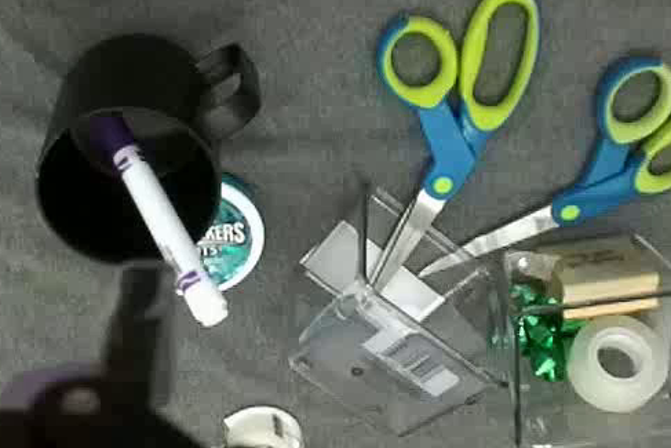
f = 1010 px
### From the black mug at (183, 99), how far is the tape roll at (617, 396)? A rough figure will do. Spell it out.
Thirty centimetres.

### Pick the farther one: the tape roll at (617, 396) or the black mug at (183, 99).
The tape roll.

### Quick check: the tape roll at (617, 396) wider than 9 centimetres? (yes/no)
No.

